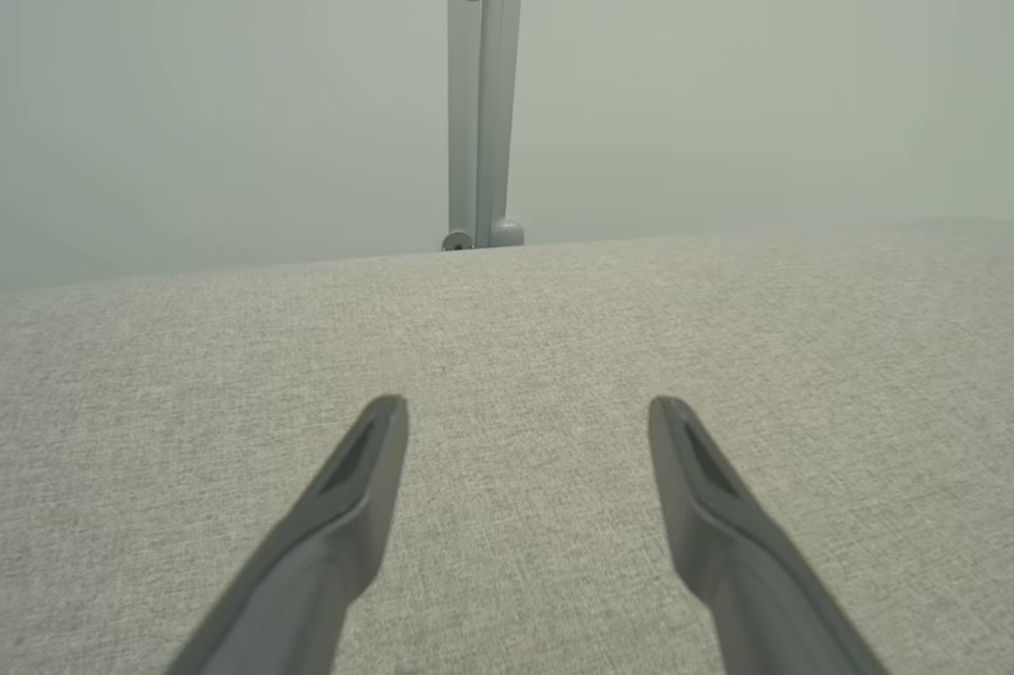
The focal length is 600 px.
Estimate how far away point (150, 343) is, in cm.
24.6
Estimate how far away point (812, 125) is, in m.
0.749
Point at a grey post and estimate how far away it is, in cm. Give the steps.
Location: (482, 101)
Endpoints: (447, 105), (513, 105)
Size in the image = 513 − 447 = 66 px
Actual size ≈ 6.9 cm
Depth = focal length × actual size / size in the image = 600 × 6.9 / 66 = 62.7 cm
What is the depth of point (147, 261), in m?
0.584
